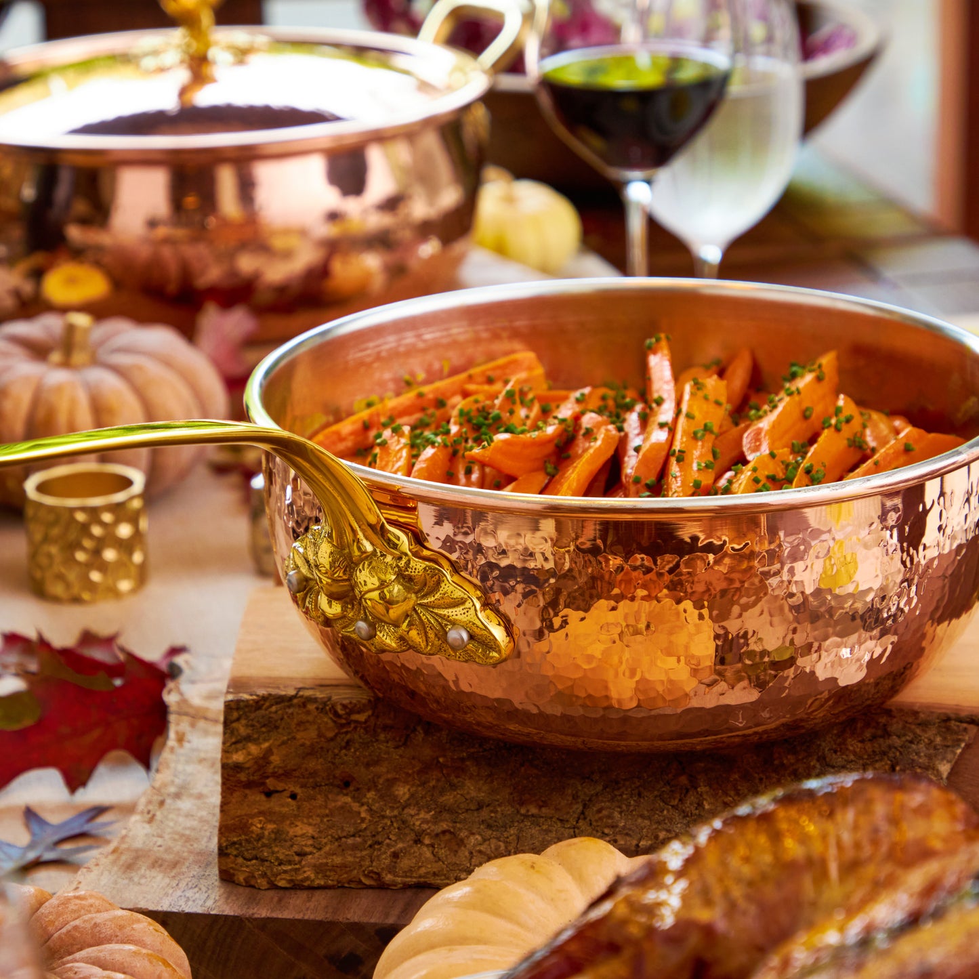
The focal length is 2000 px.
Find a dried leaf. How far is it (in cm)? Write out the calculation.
Position in the image: (226, 338)
Endpoints: (215, 303), (236, 379)
Span in pixels = √((236 − 215)² + (379 − 303)²) = 79 px
Physical span ≈ 3.6 cm
Distance from the camera = focal length × physical span ÷ span in pixels = 2000 × 3.6 ÷ 79 = 91.1 cm
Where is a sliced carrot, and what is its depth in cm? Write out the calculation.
Position in the image: (417, 404)
Endpoints: (319, 444), (534, 354)
Span in pixels = √((534 − 319)² + (444 − 354)²) = 233 px
Physical span ≈ 7.9 cm
Distance from the camera = focal length × physical span ÷ span in pixels = 2000 × 7.9 ÷ 233 = 67.8 cm
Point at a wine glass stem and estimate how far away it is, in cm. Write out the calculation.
Position in the image: (636, 225)
Endpoints: (636, 180), (637, 274)
Span in pixels = √((637 − 636)² + (274 − 180)²) = 94 px
Physical span ≈ 4.3 cm
Distance from the camera = focal length × physical span ÷ span in pixels = 2000 × 4.3 ÷ 94 = 91.5 cm
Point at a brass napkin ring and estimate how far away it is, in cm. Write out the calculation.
Position in the image: (85, 532)
Endpoints: (83, 601), (88, 462)
Span in pixels = √((88 − 83)² + (601 − 462)²) = 139 px
Physical span ≈ 5.5 cm
Distance from the camera = focal length × physical span ÷ span in pixels = 2000 × 5.5 ÷ 139 = 79.1 cm
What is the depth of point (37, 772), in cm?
70.2
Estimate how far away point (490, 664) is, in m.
0.593
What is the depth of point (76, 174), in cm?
85.3
